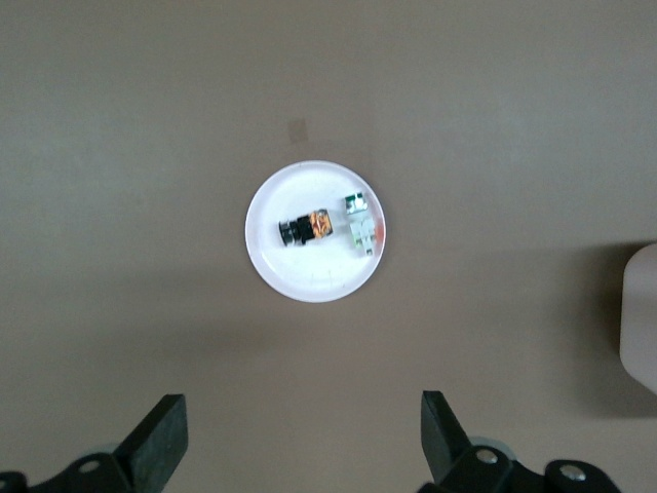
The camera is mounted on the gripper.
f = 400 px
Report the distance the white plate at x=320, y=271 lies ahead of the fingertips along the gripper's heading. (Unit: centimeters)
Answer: The approach-axis offset between the TCP and the white plate is 38.3 centimeters.
